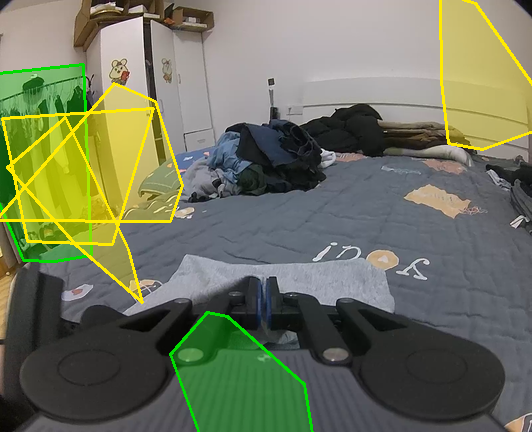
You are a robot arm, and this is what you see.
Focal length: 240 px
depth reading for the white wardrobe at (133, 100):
1.62 m
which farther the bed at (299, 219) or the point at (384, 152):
the point at (384, 152)
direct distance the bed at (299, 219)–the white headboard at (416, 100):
1.36 m
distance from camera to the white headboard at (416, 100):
1.22 m
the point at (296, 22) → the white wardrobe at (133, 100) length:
1.45 m
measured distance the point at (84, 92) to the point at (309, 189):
2.01 m
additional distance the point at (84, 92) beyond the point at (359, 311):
1.35 m
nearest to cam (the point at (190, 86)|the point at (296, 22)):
the point at (296, 22)
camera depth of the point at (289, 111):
1.90 m
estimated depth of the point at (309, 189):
0.76 m
